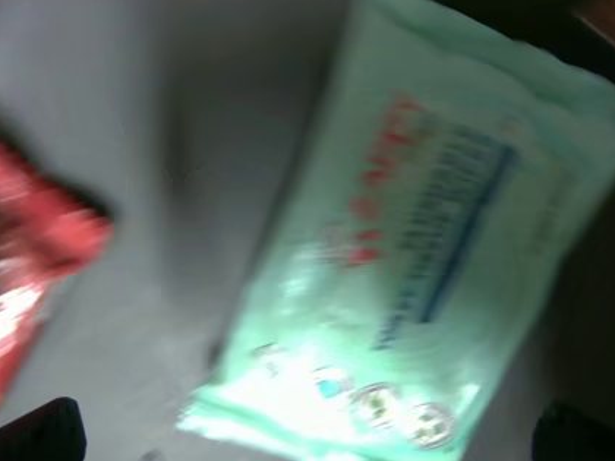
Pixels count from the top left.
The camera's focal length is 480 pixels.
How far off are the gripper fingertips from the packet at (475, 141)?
Roughly 81 mm
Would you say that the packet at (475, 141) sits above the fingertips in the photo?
Yes
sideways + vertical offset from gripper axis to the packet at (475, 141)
Right by 44 mm, up by 46 mm
